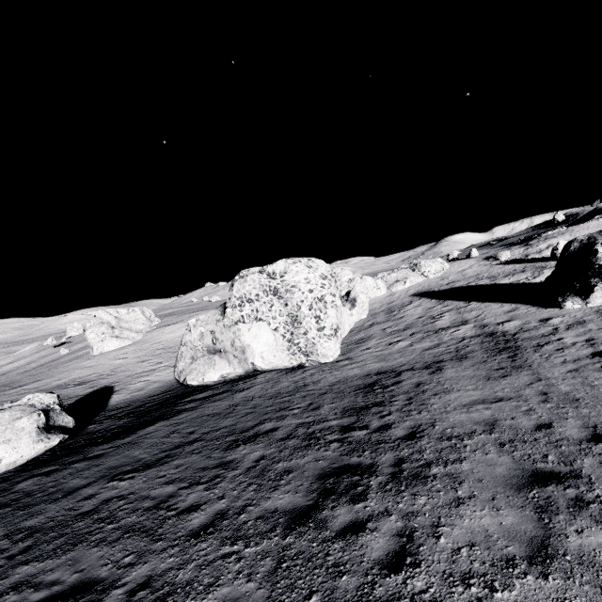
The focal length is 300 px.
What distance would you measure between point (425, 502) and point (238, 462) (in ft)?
18.3

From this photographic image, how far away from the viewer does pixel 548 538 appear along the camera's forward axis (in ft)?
15.6

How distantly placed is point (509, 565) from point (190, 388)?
23.5 meters

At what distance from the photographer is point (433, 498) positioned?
6098 millimetres

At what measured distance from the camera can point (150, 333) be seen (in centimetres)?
5834

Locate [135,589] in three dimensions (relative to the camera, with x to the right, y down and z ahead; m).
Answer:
(-2.93, 5.12, 5.35)

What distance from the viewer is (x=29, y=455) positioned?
45.1 ft

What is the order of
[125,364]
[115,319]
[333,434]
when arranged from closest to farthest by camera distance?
[333,434] < [125,364] < [115,319]

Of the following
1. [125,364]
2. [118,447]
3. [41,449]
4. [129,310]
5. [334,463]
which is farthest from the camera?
[129,310]

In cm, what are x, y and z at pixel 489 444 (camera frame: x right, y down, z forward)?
(474, 360, 756)

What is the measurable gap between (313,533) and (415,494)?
2250mm

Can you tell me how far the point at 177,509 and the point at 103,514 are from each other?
7.23ft

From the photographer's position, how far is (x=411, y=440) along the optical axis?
8.44 meters

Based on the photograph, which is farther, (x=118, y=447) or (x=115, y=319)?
(x=115, y=319)

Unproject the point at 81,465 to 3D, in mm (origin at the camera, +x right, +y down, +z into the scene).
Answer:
(-8682, 6488, 11898)

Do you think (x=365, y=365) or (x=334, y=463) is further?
(x=365, y=365)

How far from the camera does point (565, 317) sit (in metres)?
17.2

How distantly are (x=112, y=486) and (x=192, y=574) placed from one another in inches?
223

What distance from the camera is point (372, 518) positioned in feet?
19.3

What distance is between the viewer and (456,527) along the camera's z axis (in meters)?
5.30

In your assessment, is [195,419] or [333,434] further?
[195,419]

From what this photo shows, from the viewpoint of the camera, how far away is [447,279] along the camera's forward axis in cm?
3562

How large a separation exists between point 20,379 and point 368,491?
207 feet
